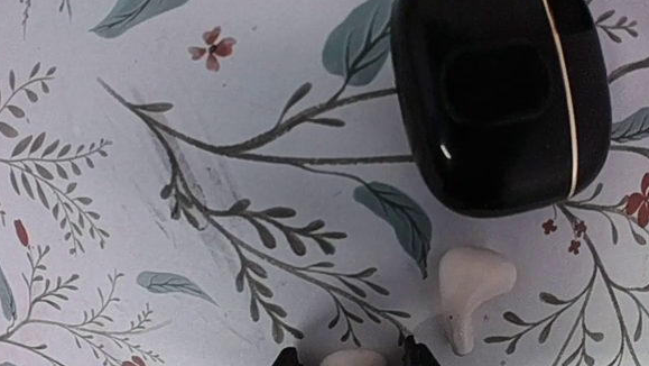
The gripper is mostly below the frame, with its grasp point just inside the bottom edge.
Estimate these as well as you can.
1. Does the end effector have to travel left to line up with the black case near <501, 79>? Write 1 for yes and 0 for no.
0
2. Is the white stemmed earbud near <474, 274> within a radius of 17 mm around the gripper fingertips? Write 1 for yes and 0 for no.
0
